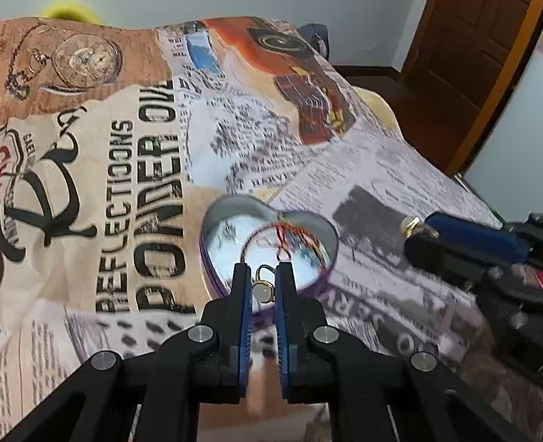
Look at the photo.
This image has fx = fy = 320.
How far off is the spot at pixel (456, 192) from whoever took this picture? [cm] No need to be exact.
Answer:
approximately 34 cm
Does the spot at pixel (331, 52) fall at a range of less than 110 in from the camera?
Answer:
yes
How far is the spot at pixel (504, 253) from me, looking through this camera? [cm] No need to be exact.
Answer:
approximately 13 cm
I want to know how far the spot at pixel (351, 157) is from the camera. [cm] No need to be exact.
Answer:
approximately 35 cm
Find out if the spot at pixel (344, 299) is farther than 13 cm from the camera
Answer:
yes
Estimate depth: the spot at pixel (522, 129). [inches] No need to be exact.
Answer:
approximately 34 in
